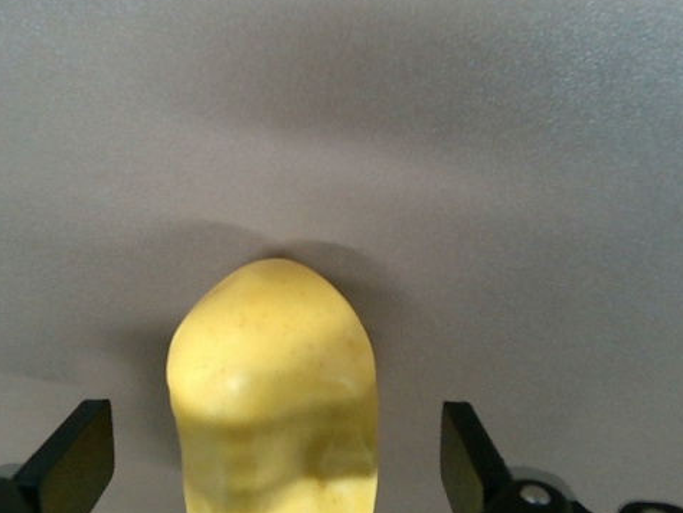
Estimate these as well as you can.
Pixel 405,399 further away than pixel 209,16? Return a boolean.

true

Camera-wise, pixel 32,404 or pixel 28,136, which is closer?

pixel 28,136

Check whether the distance from the camera to pixel 159,349 exceeds 78 millimetres. Return a boolean.

true

Say which is nearer to the lens: pixel 117,241 or pixel 128,482.

pixel 117,241

Pixel 209,16 from pixel 159,349, distance? In mm, please. Just the number.

92

Between pixel 117,241 and pixel 32,404, what's the distance? In mm, please. Just the number.

64

How far would I have to move to get from pixel 28,136 to pixel 405,399 in a straight line? In mm, please. Just the number.

126

